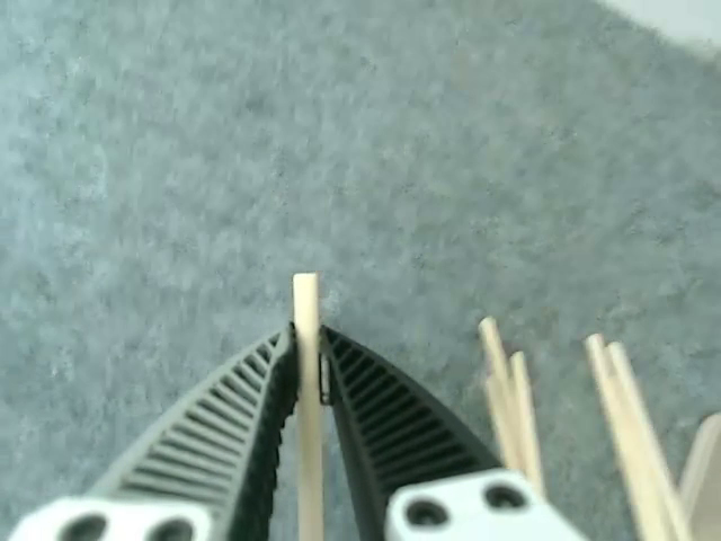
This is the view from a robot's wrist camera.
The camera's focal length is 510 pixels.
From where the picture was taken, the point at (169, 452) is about 0.09 meters away.
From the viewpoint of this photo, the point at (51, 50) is 0.21 meters away.
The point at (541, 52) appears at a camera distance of 0.28 meters.
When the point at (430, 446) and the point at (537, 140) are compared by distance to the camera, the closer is the point at (430, 446).
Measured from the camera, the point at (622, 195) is 0.27 meters away.
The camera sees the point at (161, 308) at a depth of 0.19 meters.
